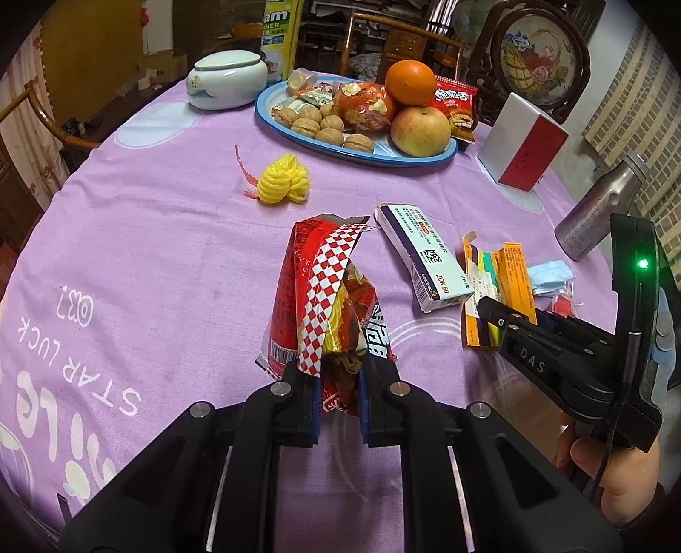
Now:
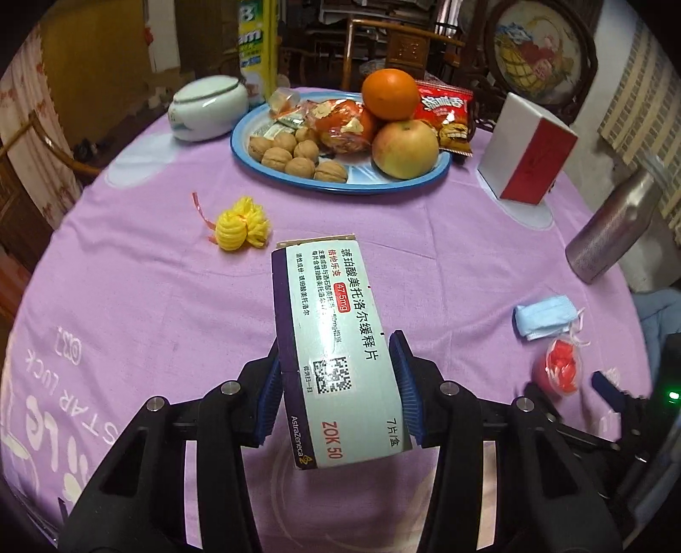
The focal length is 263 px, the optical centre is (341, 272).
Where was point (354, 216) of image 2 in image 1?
[382, 184]
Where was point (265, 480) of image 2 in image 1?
[328, 428]
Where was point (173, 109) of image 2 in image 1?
[195, 76]
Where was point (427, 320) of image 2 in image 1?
hidden
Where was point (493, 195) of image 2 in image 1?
[492, 179]
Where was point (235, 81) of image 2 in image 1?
[257, 57]
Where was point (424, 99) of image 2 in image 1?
[436, 90]
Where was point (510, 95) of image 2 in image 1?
[511, 94]
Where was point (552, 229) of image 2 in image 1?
[543, 213]
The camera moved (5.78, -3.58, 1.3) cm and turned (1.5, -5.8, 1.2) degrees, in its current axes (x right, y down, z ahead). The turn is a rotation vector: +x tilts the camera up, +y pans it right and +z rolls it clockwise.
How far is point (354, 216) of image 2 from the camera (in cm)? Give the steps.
In image 1: (382, 184)
Lens distortion: small
With the camera's turn undone = (382, 184) rotated by (-1.5, 5.8, -1.2) degrees = (408, 189)
Disparity in x = 408 - 354 = 54 px
Pixels from centre = 408 - 341 = 67 px
Depth = (focal length · move right - pixels from centre · move ahead) / disparity = (263 · 5.78 - 67 · 1.3) / 54 = (1520.14 - 87.1) / 54 = 1433.04 / 54 = 26.5 cm
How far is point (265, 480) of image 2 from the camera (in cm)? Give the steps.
In image 1: (328, 428)
Lens distortion: too large to triangulate
Depth ≈ 12.7 cm
